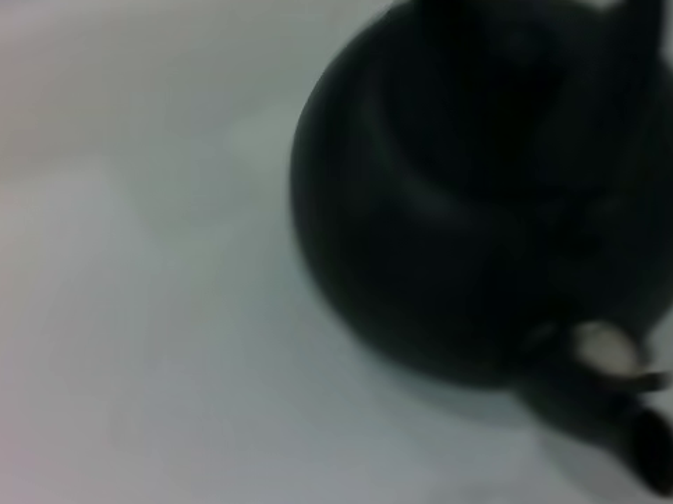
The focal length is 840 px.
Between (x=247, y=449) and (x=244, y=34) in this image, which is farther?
(x=244, y=34)

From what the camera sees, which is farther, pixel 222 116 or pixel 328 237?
pixel 222 116

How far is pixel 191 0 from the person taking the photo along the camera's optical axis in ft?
1.29

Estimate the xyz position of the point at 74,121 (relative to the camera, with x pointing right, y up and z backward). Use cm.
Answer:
(-10.8, 5.4, -35.6)

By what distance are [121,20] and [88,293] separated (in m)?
0.14

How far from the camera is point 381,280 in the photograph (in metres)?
0.24

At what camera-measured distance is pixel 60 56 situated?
376 millimetres

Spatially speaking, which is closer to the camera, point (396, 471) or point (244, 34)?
point (396, 471)

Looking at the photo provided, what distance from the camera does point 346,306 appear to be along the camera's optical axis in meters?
0.25

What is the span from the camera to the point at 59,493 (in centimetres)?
27.4

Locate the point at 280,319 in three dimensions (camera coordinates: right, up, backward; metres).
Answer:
(-0.020, -0.024, -0.304)

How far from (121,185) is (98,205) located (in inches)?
0.48

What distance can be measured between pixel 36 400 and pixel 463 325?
0.15 m

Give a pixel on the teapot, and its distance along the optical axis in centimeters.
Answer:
(480, 192), 22.5 centimeters

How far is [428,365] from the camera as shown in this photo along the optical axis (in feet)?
0.82

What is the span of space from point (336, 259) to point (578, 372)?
0.08 m

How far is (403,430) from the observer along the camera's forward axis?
11.05 inches

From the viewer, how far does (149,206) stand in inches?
13.05
